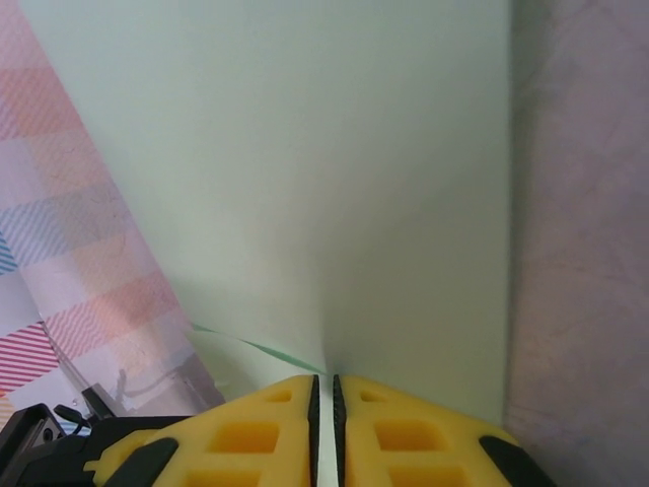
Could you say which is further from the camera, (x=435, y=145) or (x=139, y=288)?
(x=139, y=288)

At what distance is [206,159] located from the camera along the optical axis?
0.323ft

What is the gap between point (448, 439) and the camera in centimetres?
6.3

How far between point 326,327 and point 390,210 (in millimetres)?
36

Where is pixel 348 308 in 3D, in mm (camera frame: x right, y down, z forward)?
(6, 13, 82)

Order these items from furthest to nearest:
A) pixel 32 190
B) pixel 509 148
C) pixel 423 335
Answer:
1. pixel 32 190
2. pixel 423 335
3. pixel 509 148

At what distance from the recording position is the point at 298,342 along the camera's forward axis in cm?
10.1

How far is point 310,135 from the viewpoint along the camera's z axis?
71 millimetres

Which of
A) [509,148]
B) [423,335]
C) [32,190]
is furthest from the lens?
[32,190]

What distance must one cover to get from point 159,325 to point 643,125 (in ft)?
0.591

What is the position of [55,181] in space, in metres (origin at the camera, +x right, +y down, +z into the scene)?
(-0.144, -0.035, 0.215)

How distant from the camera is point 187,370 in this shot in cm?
17.6

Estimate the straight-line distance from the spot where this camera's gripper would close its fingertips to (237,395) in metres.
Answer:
0.064

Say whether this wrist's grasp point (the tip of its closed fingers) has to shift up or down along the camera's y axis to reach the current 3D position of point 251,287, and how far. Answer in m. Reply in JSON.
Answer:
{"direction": "up", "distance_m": 0.024}

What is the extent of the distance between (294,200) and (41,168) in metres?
0.217

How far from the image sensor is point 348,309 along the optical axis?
82 millimetres

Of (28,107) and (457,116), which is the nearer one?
(457,116)

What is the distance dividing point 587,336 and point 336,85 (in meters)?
0.051

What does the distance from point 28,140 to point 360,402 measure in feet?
0.796

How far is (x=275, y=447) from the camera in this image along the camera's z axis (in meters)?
0.060

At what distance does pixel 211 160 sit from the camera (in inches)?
3.82

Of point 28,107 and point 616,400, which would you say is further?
point 28,107

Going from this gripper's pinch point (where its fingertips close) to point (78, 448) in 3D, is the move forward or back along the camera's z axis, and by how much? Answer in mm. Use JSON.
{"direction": "forward", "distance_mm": 35}

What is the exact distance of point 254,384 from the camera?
131mm

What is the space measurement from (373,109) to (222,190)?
0.166ft

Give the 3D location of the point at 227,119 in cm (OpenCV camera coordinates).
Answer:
(-2.0, -2.7, 8.6)

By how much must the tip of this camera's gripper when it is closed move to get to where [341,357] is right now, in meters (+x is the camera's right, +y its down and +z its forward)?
(0.003, -0.010, -0.003)
